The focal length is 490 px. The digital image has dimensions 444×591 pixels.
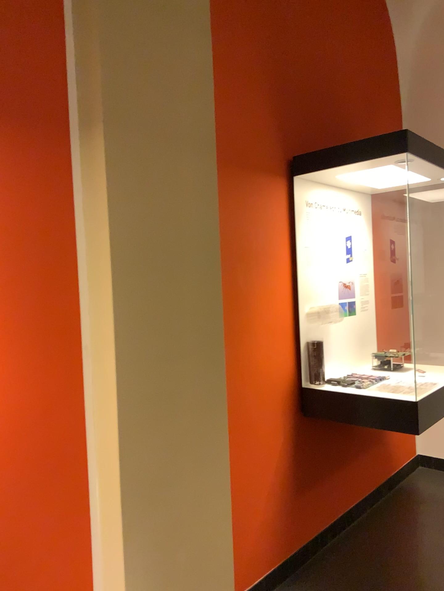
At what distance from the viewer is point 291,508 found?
8.06 feet

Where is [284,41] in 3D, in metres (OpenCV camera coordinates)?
(0.32, -1.26, 2.52)

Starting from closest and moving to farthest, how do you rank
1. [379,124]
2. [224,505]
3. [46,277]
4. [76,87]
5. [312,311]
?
[46,277] < [76,87] < [224,505] < [312,311] < [379,124]

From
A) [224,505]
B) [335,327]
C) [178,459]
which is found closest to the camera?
[178,459]

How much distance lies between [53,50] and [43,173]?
39 cm

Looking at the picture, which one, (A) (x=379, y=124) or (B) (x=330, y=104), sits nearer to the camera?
(B) (x=330, y=104)

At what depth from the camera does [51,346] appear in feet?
4.97

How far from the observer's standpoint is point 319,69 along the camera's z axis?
2768 mm

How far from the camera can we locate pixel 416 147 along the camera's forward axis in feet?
7.20

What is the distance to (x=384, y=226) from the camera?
310cm

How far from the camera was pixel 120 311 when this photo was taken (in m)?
1.56

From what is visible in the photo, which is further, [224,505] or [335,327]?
[335,327]

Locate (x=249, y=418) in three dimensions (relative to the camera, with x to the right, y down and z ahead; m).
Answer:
(0.13, 0.58, 2.22)

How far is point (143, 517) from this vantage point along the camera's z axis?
163cm

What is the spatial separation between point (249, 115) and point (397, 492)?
2.55 m

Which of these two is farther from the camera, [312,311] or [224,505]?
[312,311]

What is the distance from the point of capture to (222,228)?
6.97 feet

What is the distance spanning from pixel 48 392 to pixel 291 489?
1466 mm

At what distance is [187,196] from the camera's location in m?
1.81

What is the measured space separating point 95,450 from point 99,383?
0.75 feet

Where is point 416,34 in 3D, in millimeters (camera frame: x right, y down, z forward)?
(1428, -1863, 3611)

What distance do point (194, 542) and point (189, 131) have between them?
59.3 inches

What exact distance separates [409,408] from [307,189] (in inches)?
47.2
